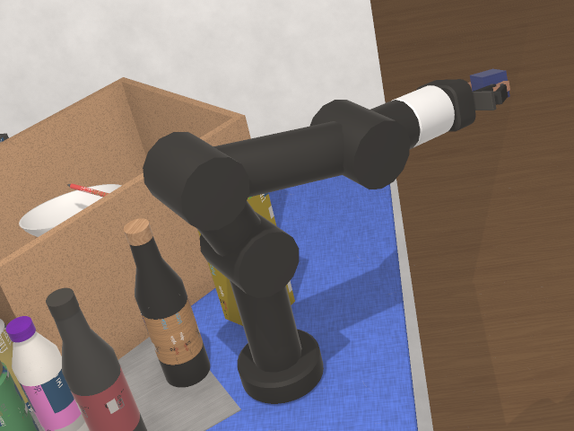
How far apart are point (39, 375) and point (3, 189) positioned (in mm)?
401

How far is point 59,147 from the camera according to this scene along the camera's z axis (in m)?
1.328

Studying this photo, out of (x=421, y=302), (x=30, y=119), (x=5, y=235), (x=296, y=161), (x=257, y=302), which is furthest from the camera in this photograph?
(x=421, y=302)

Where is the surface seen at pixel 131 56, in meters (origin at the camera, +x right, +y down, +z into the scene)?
(-0.263, -0.270, 1.451)

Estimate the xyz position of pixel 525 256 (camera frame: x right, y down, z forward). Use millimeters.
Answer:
(687, 118, 2471)

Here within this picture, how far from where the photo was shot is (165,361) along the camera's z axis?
1.064 metres

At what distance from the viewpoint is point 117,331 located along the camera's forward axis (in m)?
1.139

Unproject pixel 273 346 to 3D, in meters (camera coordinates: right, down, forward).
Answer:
(-0.016, 0.153, 1.004)

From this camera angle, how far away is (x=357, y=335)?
1.103 m

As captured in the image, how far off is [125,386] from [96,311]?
0.168 meters

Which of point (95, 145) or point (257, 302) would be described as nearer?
point (257, 302)

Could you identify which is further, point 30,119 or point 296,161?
point 30,119

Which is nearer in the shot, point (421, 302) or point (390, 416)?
point (390, 416)

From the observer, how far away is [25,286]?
1.019m

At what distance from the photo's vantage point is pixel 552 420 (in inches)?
77.62

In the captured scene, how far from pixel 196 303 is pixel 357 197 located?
31.9cm

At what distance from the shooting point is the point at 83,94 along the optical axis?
1496mm

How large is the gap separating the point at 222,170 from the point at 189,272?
37.9 centimetres

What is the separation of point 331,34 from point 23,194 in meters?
0.555

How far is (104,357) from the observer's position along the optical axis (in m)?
0.931

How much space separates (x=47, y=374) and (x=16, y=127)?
68.4 centimetres

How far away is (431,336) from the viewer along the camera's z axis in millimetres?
2276

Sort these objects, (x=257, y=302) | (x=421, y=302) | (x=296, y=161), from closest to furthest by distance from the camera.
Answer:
(x=296, y=161), (x=257, y=302), (x=421, y=302)
